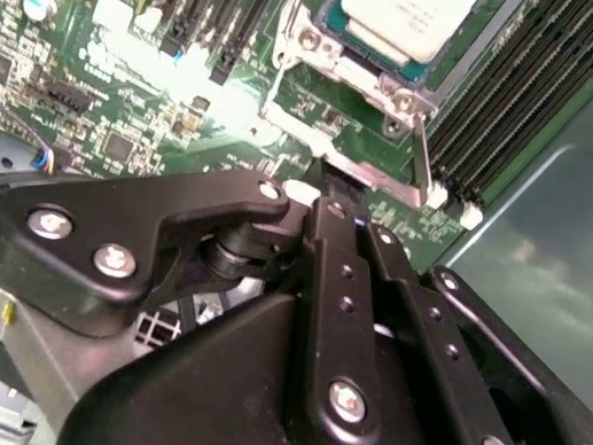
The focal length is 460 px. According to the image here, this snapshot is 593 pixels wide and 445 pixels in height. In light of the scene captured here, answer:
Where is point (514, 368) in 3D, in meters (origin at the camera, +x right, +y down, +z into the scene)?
(0.047, 0.032, 0.099)

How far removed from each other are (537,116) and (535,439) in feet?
0.485

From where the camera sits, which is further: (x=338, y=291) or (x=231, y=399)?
(x=338, y=291)

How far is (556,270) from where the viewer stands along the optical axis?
169mm

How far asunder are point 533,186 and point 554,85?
0.142 ft

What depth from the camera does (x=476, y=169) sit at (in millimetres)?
204

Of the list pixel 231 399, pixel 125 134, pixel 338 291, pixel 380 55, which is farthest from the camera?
pixel 125 134

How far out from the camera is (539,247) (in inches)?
7.15

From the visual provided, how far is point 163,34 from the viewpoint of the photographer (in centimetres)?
17.6

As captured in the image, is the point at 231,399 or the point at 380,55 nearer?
the point at 231,399

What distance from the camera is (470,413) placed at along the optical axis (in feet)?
0.234

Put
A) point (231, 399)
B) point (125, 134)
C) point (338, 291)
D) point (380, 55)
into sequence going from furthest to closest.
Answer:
point (125, 134)
point (380, 55)
point (338, 291)
point (231, 399)

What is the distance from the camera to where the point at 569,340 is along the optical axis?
0.151m

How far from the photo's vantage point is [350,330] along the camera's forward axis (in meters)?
0.078

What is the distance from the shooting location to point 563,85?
0.609ft

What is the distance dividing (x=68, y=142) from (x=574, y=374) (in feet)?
0.721

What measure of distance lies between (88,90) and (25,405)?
134mm

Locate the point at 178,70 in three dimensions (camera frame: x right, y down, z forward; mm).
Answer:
(-49, -64, 188)

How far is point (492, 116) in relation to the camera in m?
0.192

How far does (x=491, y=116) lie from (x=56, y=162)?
189 millimetres

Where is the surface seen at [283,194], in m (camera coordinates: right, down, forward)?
(-0.003, -0.007, 0.118)

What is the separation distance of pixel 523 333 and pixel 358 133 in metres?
0.104

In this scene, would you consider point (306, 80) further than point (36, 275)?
Yes
